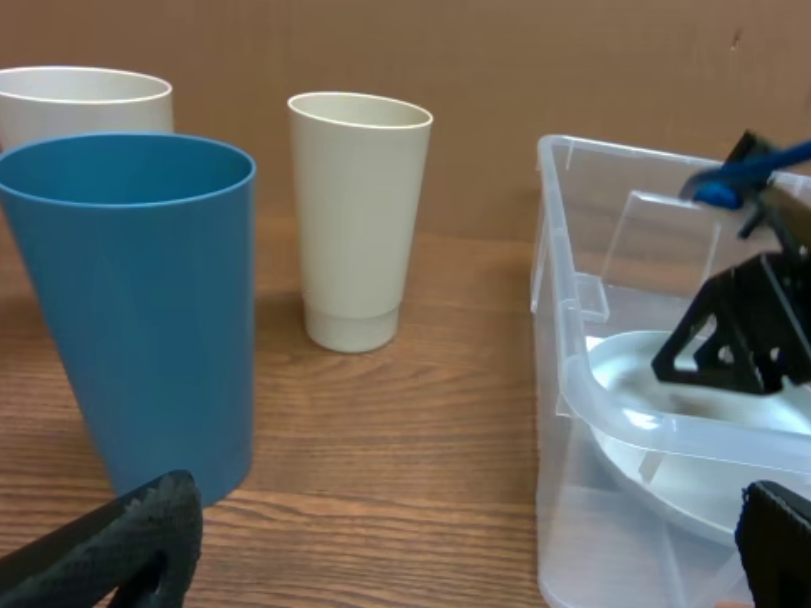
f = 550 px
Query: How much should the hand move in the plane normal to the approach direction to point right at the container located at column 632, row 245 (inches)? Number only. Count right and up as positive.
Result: (5.7, -4.0)
